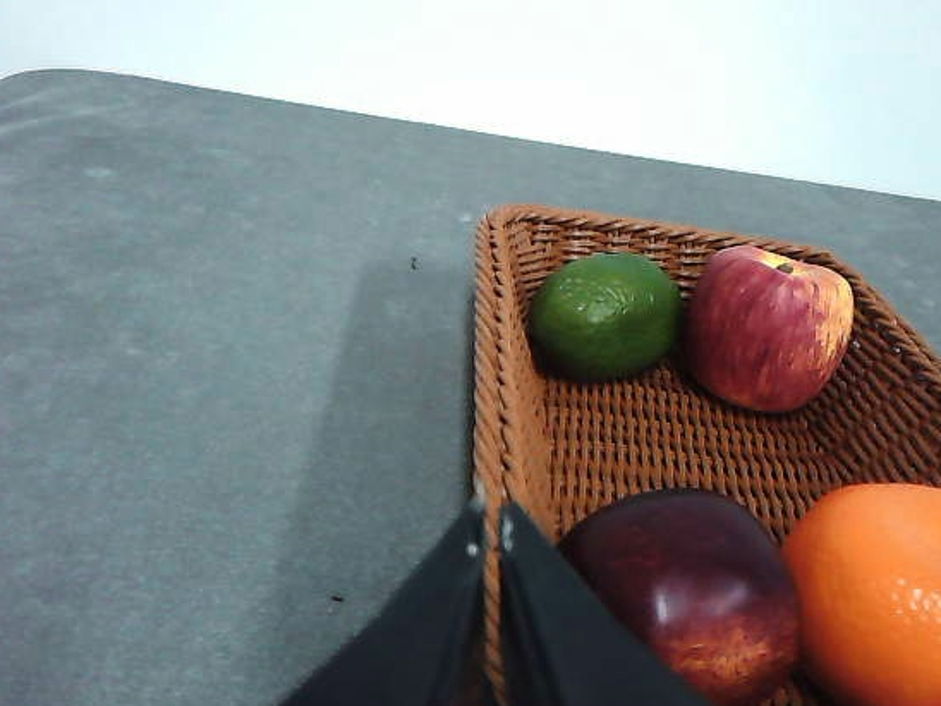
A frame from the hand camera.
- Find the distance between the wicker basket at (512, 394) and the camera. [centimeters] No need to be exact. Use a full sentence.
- The distance from the camera to the wicker basket at (512, 394) is 26cm.
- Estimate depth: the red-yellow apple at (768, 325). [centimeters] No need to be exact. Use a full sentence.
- The estimated depth of the red-yellow apple at (768, 325) from the camera is 33cm.
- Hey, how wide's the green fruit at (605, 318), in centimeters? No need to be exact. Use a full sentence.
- The estimated width of the green fruit at (605, 318) is 7cm.
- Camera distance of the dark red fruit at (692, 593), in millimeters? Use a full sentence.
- The estimated depth of the dark red fruit at (692, 593) from the camera is 194mm.
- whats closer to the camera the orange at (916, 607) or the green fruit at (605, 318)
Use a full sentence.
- Of the two, the orange at (916, 607) and the green fruit at (605, 318), the one nearest the camera is the orange.
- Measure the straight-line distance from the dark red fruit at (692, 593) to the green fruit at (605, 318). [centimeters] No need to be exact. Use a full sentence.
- The distance of the dark red fruit at (692, 593) from the green fruit at (605, 318) is about 16cm.
